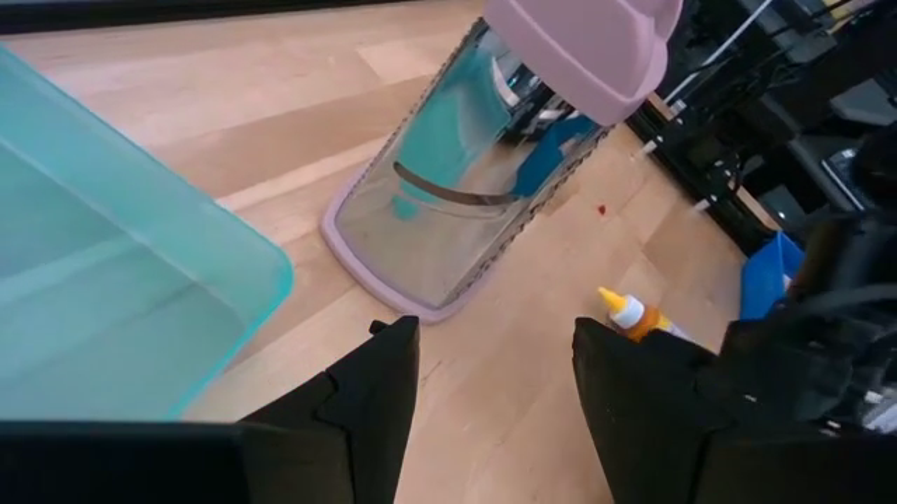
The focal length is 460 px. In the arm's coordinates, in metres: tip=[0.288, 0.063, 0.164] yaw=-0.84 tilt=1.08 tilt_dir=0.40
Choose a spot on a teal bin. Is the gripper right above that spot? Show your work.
Teal bin: at (145, 282)
Going straight down, the gripper lands at: (298, 468)
Gap right in the picture ≈ -0.098 m
Gap up in the picture ≈ 0.081 m
Picture right, in the arm's axes = (cos(yaw), sin(yaw)) = (cos(-0.84), sin(-0.84)) = (0.667, -0.745)
Picture up, in the arm's axes = (-sin(yaw), cos(yaw)) = (0.745, 0.667)
Move = gap right · picture right + gap up · picture up = -0.098 · (0.667, -0.745) + 0.081 · (0.745, 0.667) = (-0.005, 0.127) m
Target = tip + move = (0.288, 0.063) + (-0.005, 0.127) = (0.283, 0.190) m
Distance to move = √((-0.005)² + 0.127²) = 0.127 m
Lined up (within 0.02 m)? 0.127 ≥ 0.02, so no
